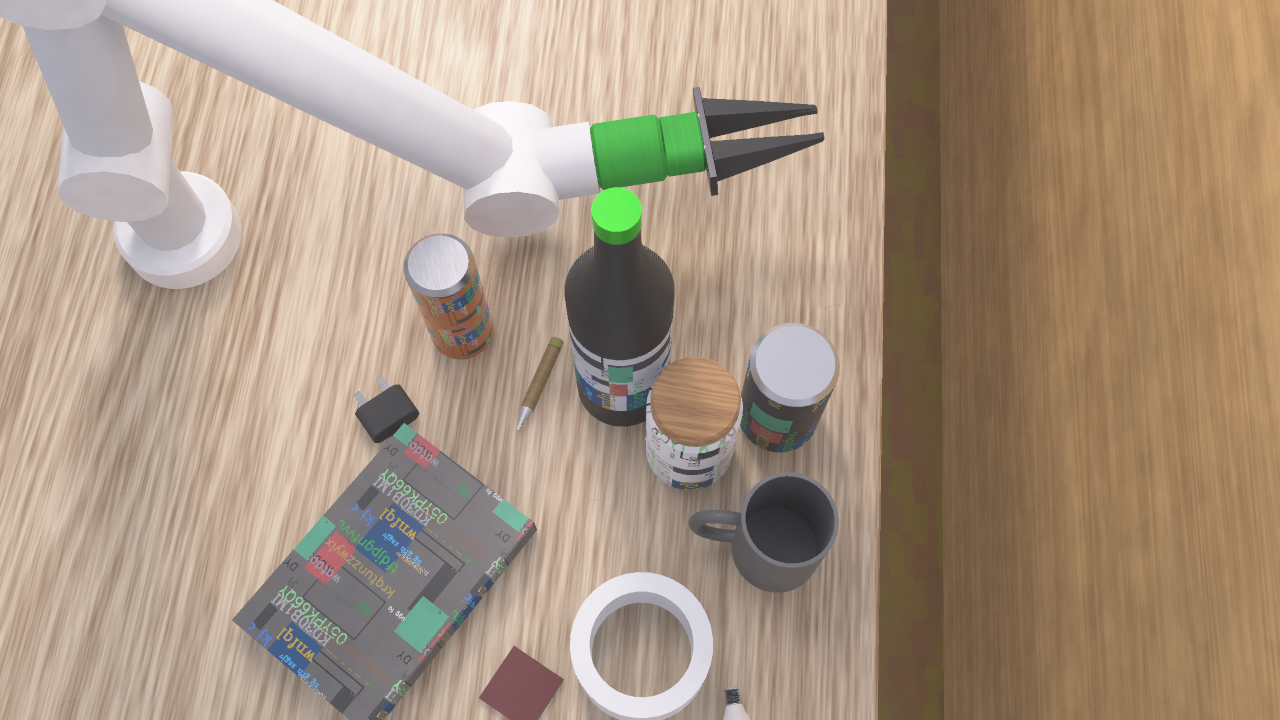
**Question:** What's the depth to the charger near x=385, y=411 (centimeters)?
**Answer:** around 96.2 cm

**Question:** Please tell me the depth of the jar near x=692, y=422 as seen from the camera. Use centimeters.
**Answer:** around 84.7 cm

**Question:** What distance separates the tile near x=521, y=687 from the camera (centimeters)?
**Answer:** around 90.0 cm

